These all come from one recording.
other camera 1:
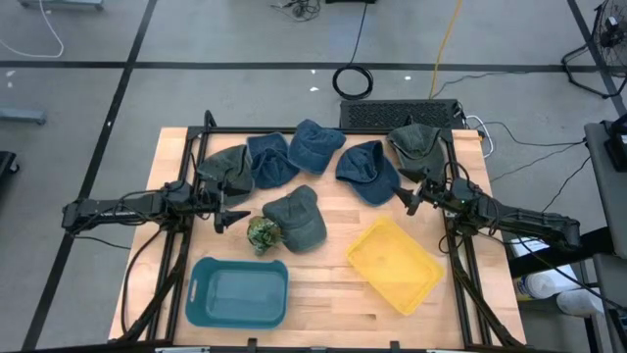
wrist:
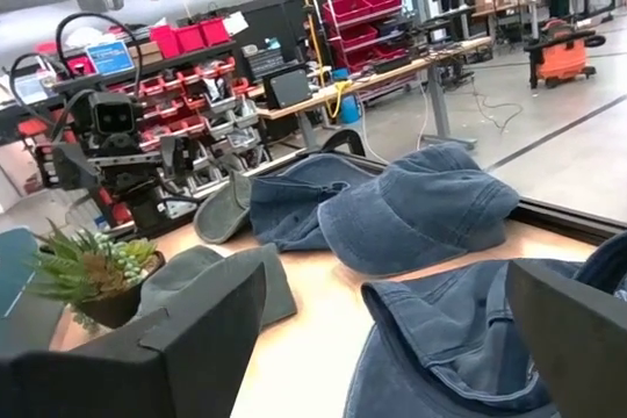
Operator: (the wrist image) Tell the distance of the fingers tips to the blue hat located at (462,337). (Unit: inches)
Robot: ~8 in
